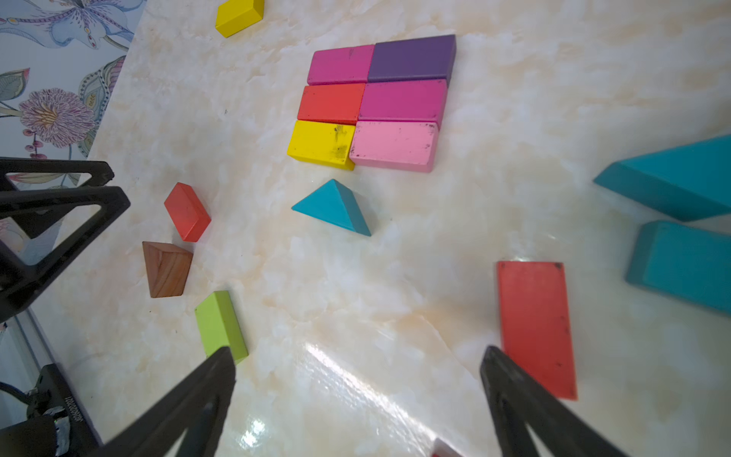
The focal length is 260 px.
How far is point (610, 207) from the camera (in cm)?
13.8
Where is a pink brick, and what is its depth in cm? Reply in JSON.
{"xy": [389, 145], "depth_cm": 18.2}
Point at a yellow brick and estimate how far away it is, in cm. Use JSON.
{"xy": [321, 140], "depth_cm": 20.8}
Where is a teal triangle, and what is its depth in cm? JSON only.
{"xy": [331, 205], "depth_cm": 17.6}
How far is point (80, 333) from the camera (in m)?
0.341
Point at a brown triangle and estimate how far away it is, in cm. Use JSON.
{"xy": [168, 259], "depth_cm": 25.2}
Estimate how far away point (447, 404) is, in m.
0.154
